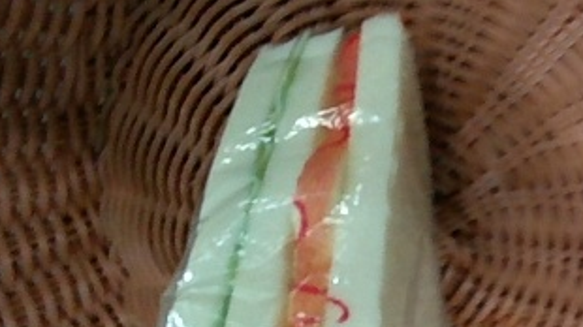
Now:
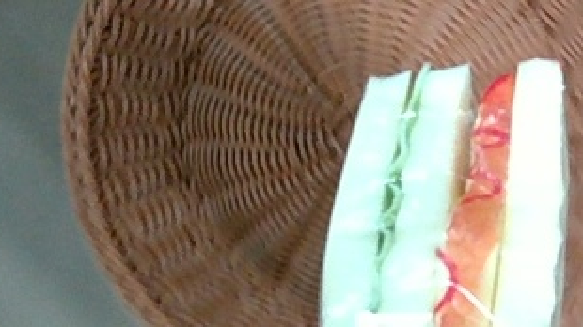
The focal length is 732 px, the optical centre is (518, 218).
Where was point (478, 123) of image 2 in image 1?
moved
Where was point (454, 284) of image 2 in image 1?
moved
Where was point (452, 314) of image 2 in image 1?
moved
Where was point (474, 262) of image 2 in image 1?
moved
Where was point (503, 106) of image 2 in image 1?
moved
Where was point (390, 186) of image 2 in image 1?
moved
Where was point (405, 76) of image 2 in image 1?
moved
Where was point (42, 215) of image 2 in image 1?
out of view
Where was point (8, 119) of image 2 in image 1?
out of view
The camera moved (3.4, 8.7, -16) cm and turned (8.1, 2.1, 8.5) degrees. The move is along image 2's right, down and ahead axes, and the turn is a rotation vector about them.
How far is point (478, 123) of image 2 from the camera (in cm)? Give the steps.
In image 1: it moved, so can't triangulate
Depth ≈ 16.9 cm
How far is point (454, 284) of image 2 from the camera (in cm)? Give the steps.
In image 1: it moved, so can't triangulate
Depth ≈ 14.2 cm
